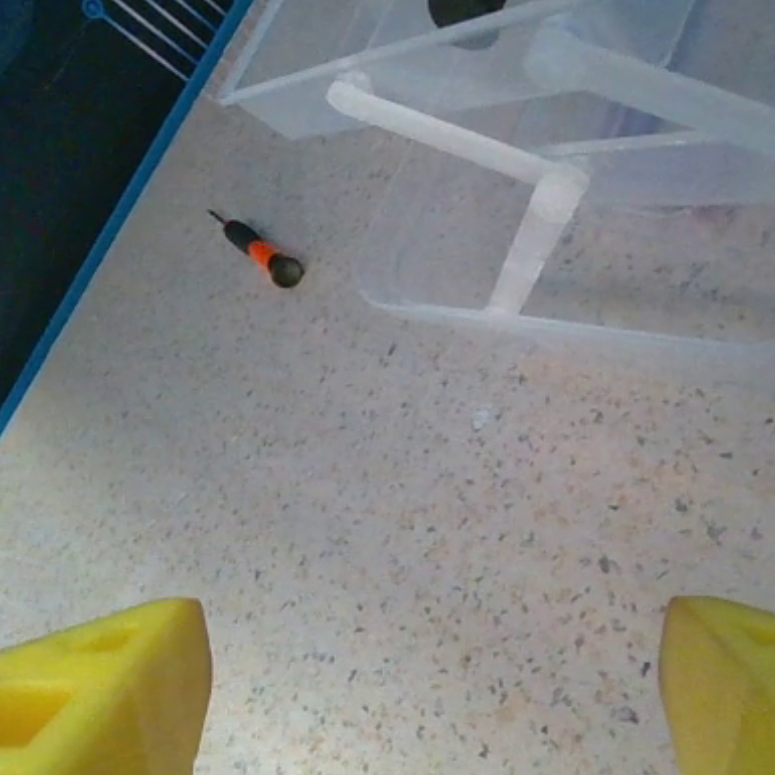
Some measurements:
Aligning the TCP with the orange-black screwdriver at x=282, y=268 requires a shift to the left.
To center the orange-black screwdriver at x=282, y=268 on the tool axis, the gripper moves 7.2 cm to the left and 6.7 cm down.
